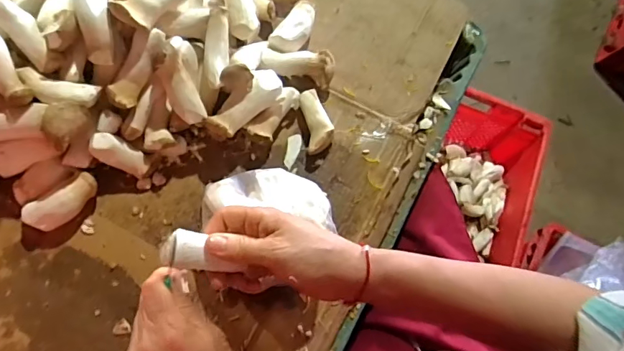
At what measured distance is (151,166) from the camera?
57.5 cm

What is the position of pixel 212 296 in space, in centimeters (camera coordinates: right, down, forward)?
(-12.1, 14.3, 55.4)

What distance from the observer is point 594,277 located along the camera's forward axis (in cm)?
108.9

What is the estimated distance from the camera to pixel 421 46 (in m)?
0.685

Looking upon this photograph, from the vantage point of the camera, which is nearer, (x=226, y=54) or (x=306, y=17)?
(x=226, y=54)

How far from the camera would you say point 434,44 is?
689 mm

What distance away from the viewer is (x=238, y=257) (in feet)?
1.181

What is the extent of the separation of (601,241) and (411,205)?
4.278ft

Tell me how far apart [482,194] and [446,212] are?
2.301 ft

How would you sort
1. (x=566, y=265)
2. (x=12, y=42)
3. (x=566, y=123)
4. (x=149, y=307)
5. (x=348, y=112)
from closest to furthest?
(x=149, y=307), (x=12, y=42), (x=348, y=112), (x=566, y=265), (x=566, y=123)

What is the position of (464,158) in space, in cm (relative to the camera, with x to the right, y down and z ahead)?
(43.1, -5.4, 134.3)

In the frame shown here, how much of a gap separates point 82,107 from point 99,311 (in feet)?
0.781

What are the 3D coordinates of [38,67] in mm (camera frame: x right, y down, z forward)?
(-320, -126, 502)

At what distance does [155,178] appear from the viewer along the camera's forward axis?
59.2 centimetres

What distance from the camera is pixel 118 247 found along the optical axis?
0.555 metres

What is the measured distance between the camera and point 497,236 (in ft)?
4.223

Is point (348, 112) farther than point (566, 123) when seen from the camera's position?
No

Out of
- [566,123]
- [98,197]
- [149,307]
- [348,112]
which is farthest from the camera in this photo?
[566,123]

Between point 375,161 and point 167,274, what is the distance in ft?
1.110

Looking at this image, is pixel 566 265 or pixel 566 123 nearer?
pixel 566 265

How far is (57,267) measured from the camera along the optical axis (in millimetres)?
541

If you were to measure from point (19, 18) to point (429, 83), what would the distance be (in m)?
0.541

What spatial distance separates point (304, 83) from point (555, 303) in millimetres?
427
